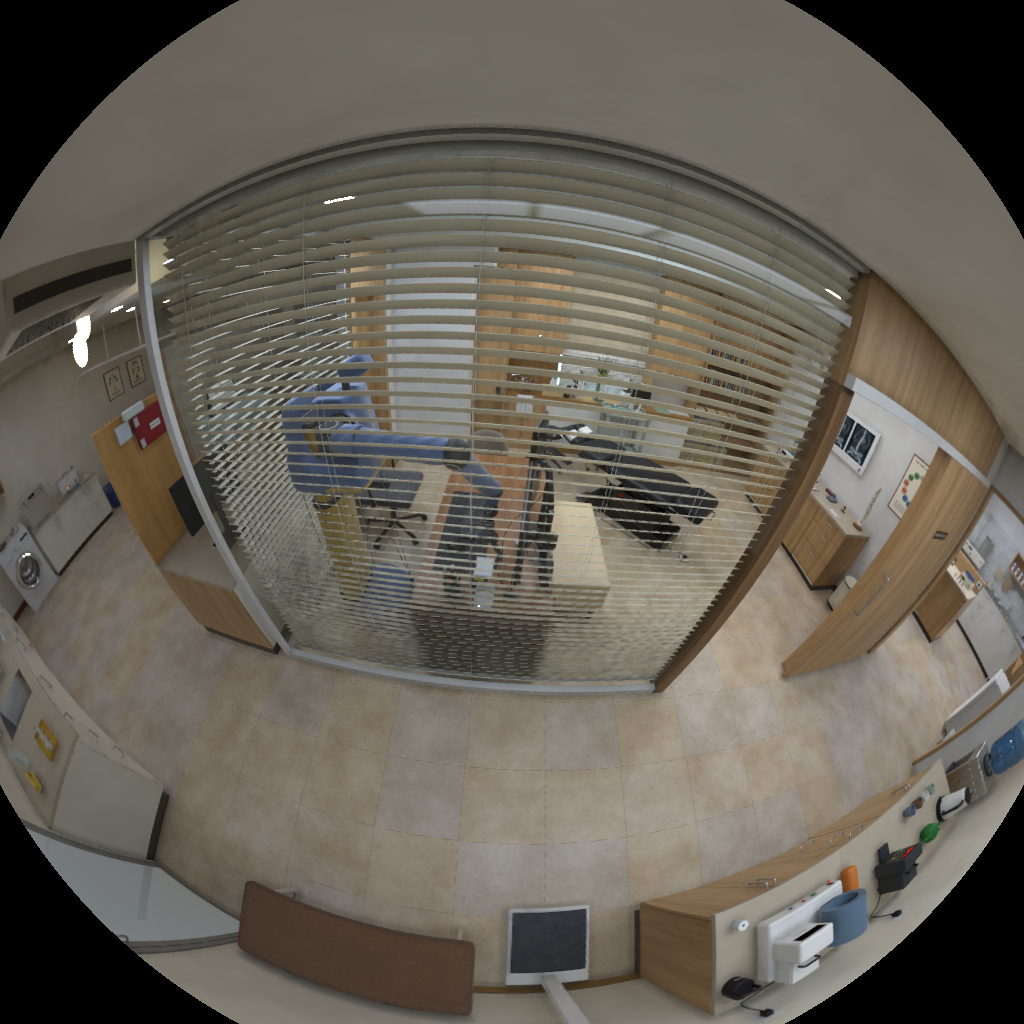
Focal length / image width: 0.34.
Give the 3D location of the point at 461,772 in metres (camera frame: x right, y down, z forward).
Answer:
(-0.276, 1.422, 1.528)

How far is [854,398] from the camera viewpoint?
244.4 centimetres

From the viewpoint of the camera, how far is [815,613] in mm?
2493

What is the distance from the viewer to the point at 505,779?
1.517m

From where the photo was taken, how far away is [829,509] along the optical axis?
2577 mm

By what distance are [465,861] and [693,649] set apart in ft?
5.444

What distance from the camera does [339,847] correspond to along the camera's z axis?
1.044m

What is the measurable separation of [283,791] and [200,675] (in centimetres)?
109.7

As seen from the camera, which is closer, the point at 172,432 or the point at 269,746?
the point at 172,432

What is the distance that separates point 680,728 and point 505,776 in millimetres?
1138

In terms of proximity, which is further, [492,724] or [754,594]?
[754,594]

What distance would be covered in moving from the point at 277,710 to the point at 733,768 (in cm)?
290.8

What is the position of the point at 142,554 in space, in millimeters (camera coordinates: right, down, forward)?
(-4040, 465, 2262)

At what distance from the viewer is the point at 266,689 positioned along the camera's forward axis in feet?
5.531

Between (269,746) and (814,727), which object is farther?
(814,727)

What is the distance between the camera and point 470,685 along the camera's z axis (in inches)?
75.67

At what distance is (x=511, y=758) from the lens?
162.1cm

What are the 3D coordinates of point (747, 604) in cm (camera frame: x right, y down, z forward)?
(214.3, 84.2, 260.8)

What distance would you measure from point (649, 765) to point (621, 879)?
28.75 inches

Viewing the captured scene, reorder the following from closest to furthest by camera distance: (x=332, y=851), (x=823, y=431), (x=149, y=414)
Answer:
(x=823, y=431) < (x=332, y=851) < (x=149, y=414)

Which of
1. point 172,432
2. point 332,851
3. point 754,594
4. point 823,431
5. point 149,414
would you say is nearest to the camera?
point 823,431

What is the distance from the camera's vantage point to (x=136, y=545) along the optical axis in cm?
232.8

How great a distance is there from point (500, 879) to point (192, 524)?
2.510 m
